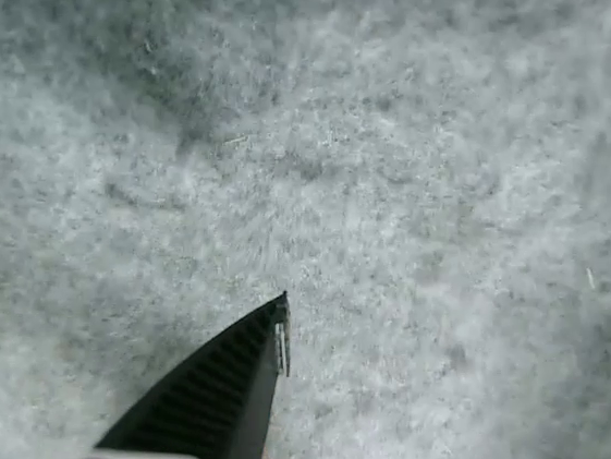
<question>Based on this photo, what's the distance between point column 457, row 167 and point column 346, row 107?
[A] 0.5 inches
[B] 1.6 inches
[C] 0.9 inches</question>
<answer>B</answer>
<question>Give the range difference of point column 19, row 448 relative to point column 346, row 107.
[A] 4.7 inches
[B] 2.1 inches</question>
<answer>B</answer>
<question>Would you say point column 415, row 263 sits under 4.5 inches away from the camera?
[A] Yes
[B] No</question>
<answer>B</answer>
